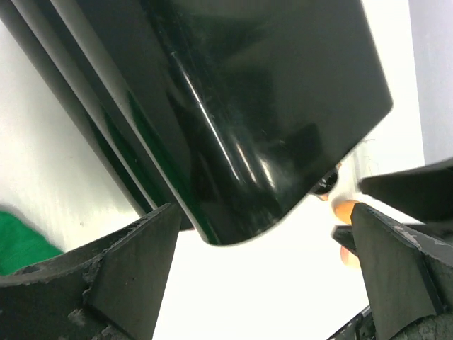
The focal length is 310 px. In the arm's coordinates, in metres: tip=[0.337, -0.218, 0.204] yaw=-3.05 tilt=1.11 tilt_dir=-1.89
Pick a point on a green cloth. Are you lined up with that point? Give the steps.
Green cloth: pixel (6, 247)
Where the gripper would land if lowered vertically: (264, 209)
Error right in the image ≈ -0.102 m
Error up in the image ≈ -0.030 m
Image right, in the arm's axes = (cos(yaw), sin(yaw)) = (cos(-3.05), sin(-3.05)) = (-0.996, -0.091)
Image up, in the arm's axes = (-sin(yaw), cos(yaw)) = (0.091, -0.996)
Move = error right * image right + error up * image up = -0.102 * (-0.996, -0.091) + (-0.030) * (0.091, -0.996) = (0.099, 0.039) m
New position = tip + move = (0.337, -0.218) + (0.099, 0.039) = (0.436, -0.179) m
Distance to move = sqrt(0.099^2 + 0.039^2) = 0.106 m
Lined up (within 0.02 m)? 0.106 >= 0.02, so no
